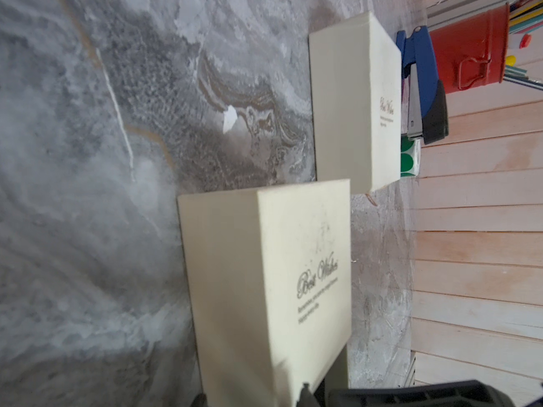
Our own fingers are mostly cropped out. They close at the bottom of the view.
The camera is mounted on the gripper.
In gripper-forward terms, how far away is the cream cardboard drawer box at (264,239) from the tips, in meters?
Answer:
0.01 m.
